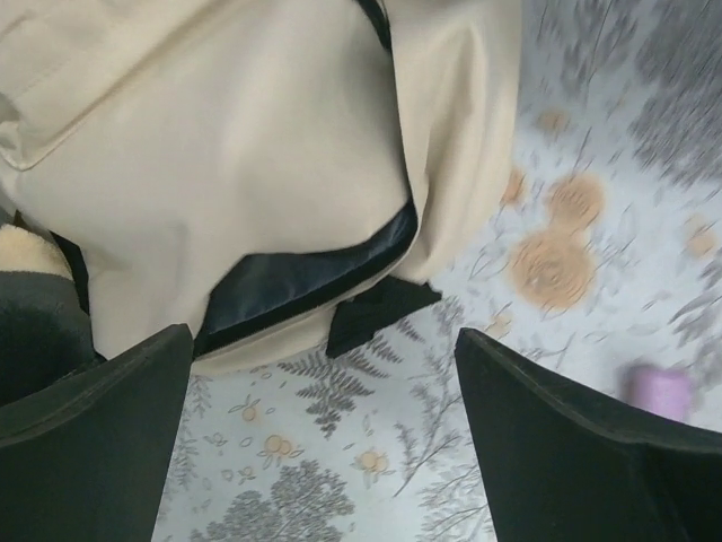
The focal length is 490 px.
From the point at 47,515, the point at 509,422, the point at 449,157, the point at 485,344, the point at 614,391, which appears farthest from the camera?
the point at 614,391

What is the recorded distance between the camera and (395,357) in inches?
11.47

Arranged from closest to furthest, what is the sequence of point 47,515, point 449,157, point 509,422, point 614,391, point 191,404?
point 47,515 → point 509,422 → point 449,157 → point 614,391 → point 191,404

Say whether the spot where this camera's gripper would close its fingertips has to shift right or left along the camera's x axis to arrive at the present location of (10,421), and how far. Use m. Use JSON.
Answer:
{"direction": "left", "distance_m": 0.046}

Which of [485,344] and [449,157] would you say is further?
[449,157]

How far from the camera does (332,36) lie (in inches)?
9.14

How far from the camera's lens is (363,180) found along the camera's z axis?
22.6 centimetres

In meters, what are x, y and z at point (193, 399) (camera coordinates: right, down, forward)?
(-0.109, 0.083, 0.307)

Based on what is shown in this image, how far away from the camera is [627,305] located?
27.5cm

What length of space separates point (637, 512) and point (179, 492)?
0.303 metres

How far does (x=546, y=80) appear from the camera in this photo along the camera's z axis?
0.295 metres

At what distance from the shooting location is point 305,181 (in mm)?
221

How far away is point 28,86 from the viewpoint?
0.784ft

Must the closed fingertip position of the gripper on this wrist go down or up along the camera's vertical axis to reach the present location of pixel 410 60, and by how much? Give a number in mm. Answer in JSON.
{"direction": "up", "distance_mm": 111}

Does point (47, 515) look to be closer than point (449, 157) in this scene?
Yes

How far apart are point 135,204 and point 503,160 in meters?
0.188

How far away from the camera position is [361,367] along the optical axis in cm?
29.3

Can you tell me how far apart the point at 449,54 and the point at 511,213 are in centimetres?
10.7

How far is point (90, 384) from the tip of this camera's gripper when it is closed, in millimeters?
70

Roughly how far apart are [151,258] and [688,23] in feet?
1.063

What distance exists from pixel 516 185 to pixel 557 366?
4.19 inches

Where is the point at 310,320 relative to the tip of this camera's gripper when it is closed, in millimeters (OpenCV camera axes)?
(-17, 7, 119)

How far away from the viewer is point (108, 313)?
0.730 ft

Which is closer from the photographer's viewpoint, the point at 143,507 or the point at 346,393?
the point at 143,507

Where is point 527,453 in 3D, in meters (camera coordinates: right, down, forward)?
(0.033, 0.037, 0.099)

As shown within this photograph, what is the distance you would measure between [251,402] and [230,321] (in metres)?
0.063

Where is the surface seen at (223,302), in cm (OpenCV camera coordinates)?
(-7.8, 1.8, 27.0)
